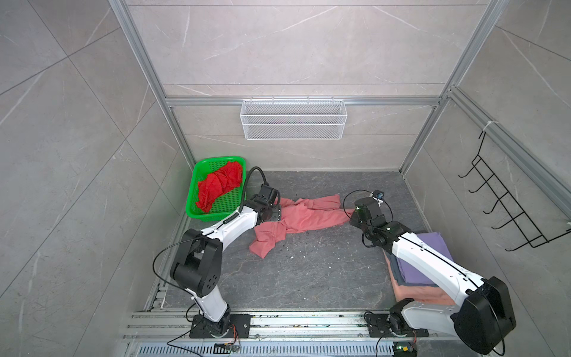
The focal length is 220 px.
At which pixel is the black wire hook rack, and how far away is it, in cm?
(504, 197), 69.2 cm
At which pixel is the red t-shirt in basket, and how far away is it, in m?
(231, 175), 1.147 m
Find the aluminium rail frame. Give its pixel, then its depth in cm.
(300, 329), 75.3 cm
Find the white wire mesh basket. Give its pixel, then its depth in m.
(259, 122), 0.898 m
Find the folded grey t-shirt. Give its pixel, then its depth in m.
(400, 280), 0.802 m
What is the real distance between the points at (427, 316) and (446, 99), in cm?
85.1
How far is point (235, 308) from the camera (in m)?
0.796
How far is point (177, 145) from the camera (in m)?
1.080
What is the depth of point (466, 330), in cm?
43.3
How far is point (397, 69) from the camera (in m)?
0.856
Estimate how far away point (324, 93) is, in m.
0.922
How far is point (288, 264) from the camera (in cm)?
89.1
